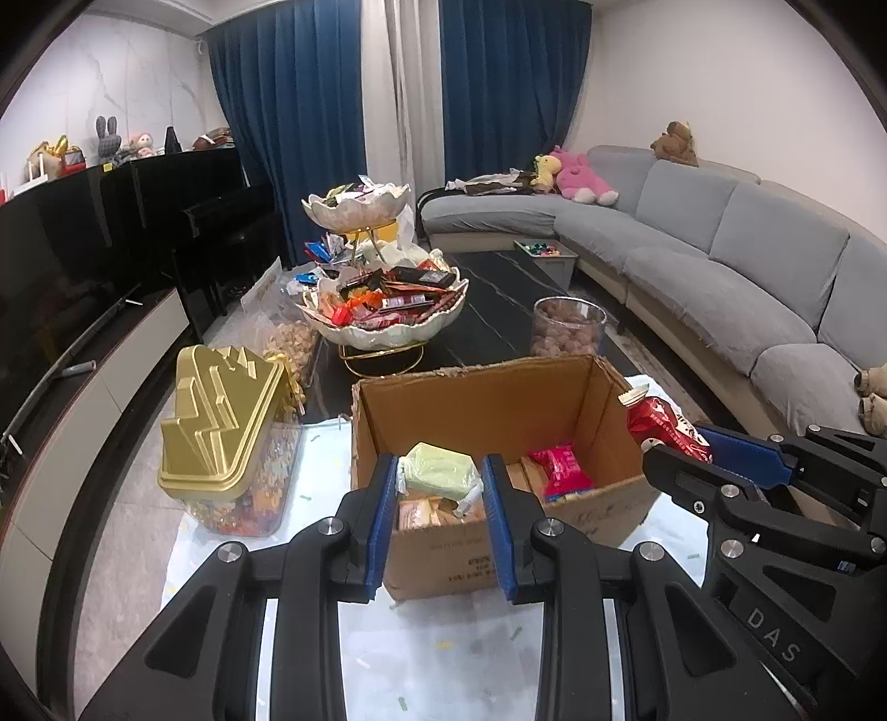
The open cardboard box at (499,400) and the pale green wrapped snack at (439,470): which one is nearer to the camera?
Looks like the pale green wrapped snack.

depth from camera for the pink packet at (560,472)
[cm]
Its depth is about 33.1 cm.

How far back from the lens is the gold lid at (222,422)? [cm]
Approximately 29.4 cm.

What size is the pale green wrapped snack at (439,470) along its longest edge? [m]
I make the pale green wrapped snack at (439,470) about 0.028 m.

